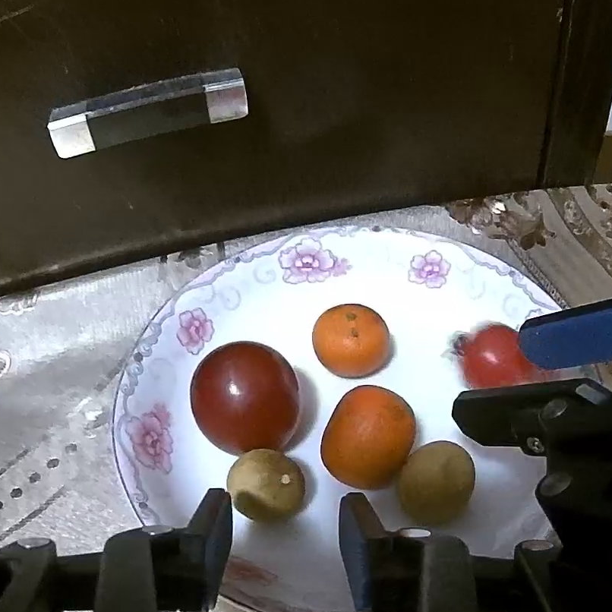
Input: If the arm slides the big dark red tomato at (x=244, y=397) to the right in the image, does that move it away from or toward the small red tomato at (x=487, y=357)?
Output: Toward.
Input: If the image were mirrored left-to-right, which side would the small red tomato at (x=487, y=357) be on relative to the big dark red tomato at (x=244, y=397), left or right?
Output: Left.
